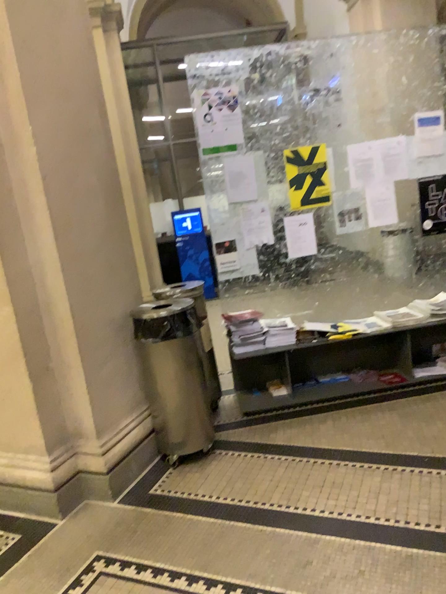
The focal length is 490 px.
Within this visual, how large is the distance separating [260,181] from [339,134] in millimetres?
639

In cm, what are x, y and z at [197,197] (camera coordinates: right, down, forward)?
(-17, -65, 341)

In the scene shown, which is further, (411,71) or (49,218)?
(411,71)

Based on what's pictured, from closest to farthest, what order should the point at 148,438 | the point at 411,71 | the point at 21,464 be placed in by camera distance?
the point at 21,464 < the point at 148,438 < the point at 411,71

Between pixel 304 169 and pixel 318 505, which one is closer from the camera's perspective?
pixel 318 505

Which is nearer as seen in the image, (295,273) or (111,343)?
(111,343)

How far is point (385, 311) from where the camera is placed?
11.8 ft

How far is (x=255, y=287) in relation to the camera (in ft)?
11.8

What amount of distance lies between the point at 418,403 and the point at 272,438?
0.96 meters

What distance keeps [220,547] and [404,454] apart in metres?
1.07

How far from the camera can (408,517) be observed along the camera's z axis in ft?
6.86

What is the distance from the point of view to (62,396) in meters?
2.62

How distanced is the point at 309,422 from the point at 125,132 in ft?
6.96

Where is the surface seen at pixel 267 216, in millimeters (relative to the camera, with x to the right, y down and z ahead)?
(320, -530, 3494)

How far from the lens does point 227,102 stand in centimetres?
331

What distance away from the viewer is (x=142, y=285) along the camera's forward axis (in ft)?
10.5

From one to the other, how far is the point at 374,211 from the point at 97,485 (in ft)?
8.39

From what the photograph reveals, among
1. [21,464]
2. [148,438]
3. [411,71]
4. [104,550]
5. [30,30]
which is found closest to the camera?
[104,550]

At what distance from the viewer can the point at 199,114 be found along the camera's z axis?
130 inches

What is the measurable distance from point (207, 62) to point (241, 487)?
2.62 metres

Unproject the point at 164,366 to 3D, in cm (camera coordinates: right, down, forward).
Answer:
(-31, 41, 267)

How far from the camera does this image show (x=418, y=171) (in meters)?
3.54

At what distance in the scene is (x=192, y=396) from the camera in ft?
8.96
